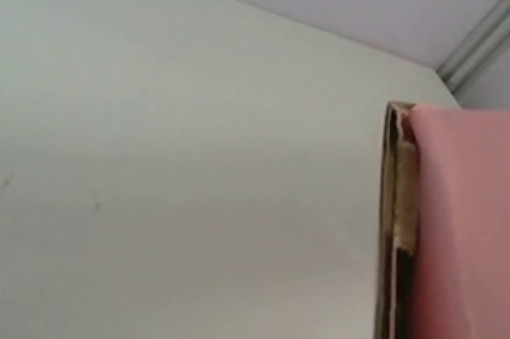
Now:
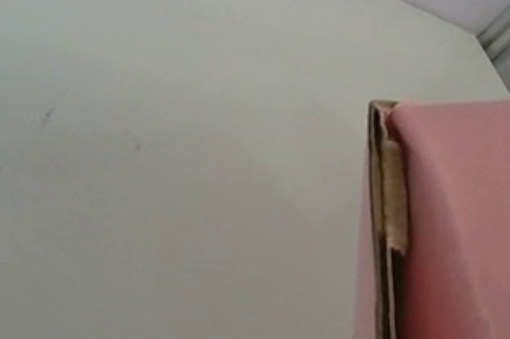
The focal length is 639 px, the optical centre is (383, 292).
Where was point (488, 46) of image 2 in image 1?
[448, 78]
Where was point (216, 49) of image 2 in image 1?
[173, 105]
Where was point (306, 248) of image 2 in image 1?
[270, 292]
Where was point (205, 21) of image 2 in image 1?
[161, 79]
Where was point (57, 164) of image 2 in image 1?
[16, 231]
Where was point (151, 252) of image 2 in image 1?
[114, 308]
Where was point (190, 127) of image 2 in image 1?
[149, 183]
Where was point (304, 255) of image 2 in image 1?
[269, 299]
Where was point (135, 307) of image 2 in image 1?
out of view
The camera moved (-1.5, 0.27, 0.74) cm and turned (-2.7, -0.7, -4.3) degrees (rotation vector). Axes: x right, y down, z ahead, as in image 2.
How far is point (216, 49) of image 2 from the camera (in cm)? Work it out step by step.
Same point in image 1: (173, 105)
Lens distortion: small
Without the rotation = (173, 105) rotated by (2.7, 0.7, 4.3) degrees = (194, 57)
Disparity in x = 194 - 216 = -22 px
Pixels from centre = 194 - 383 = -189 px
Depth = (focal length · move right - pixels from centre · move ahead) / disparity = (639 · (-1.5) - (-189) · 0.74) / (-22) = (-958.5 - (-139.86)) / (-22) = -818.64 / (-22) = 37.2 cm
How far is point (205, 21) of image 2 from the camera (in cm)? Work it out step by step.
Same point in image 1: (161, 79)
Lens distortion: small
Without the rotation = (161, 79) rotated by (2.7, 0.7, 4.3) degrees = (184, 30)
Disparity in x = 184 - 205 = -21 px
Pixels from centre = 184 - 383 = -199 px
Depth = (focal length · move right - pixels from centre · move ahead) / disparity = (639 · (-1.5) - (-199) · 0.74) / (-21) = (-958.5 - (-147.26)) / (-21) = -811.24 / (-21) = 38.6 cm
